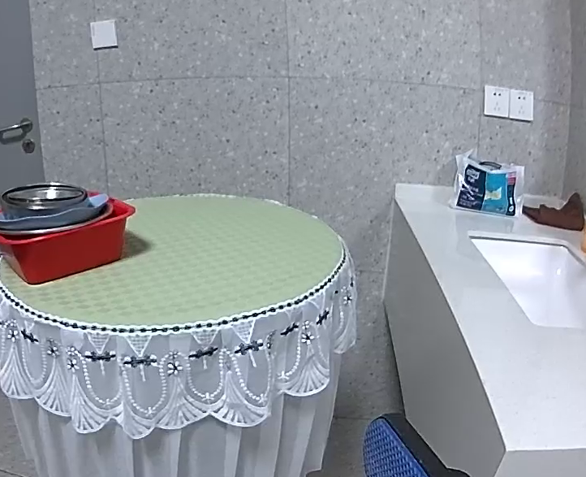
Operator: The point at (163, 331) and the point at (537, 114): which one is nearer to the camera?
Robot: The point at (163, 331)
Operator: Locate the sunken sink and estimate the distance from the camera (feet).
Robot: (550, 279), 4 feet
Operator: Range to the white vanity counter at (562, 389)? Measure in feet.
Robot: Roughly 2 feet
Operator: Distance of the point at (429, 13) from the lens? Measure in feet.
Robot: Roughly 4 feet
